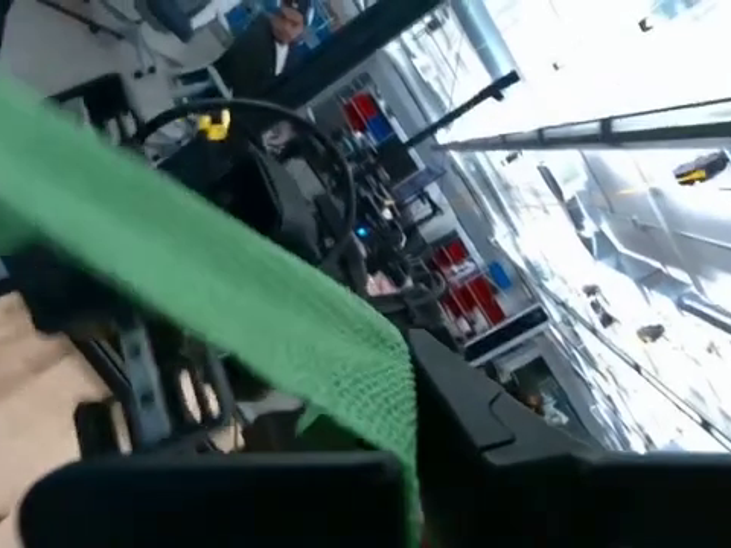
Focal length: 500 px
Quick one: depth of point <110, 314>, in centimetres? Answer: Roughly 18.8 cm from the viewpoint.
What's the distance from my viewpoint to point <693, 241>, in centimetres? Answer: Maybe 395.0 cm.
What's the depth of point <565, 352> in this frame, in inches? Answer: It's 180.5 in away.
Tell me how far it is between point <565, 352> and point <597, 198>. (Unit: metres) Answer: Looks like 1.416 m.
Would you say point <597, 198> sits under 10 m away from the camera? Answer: Yes
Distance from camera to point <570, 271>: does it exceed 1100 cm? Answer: No
